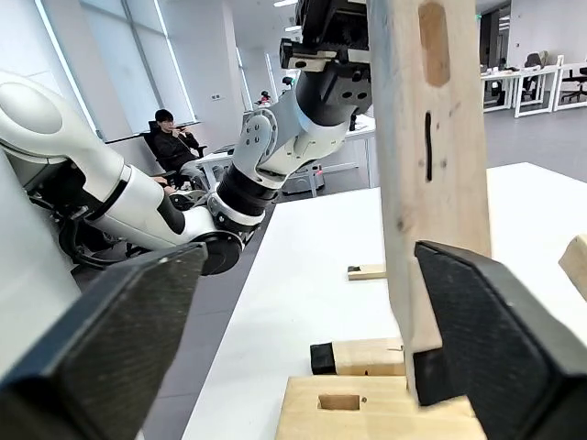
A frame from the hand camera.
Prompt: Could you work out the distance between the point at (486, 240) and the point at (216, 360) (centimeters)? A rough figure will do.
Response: 33

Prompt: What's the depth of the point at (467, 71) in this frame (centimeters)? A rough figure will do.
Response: 12

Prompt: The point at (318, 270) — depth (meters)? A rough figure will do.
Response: 0.49

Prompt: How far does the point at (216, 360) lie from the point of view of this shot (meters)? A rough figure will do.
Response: 0.35

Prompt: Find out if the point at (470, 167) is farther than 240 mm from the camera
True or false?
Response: False

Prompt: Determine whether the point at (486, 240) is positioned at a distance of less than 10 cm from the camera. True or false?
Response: False

